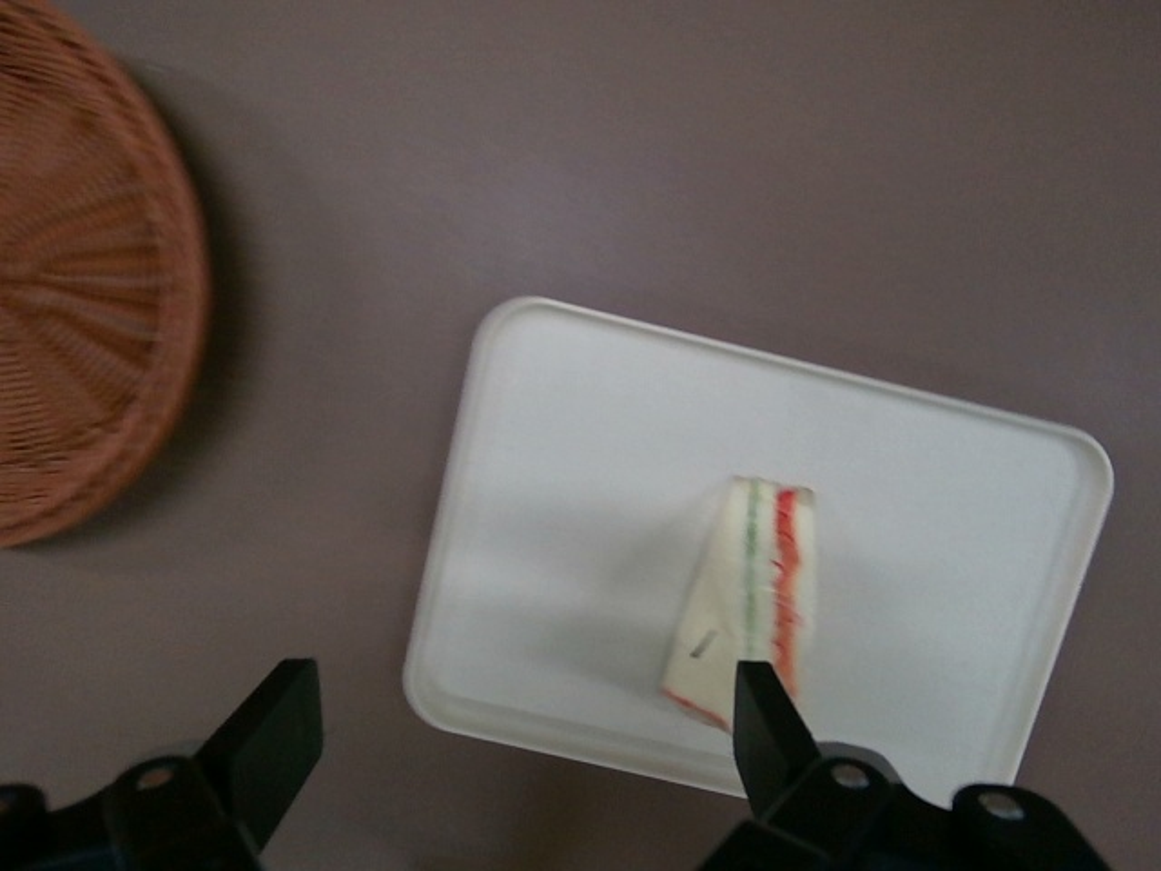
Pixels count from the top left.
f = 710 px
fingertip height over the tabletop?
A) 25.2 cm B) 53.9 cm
A) 25.2 cm
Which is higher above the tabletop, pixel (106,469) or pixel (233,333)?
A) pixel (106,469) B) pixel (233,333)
A) pixel (106,469)
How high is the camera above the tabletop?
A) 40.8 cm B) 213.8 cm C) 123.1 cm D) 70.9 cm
A) 40.8 cm
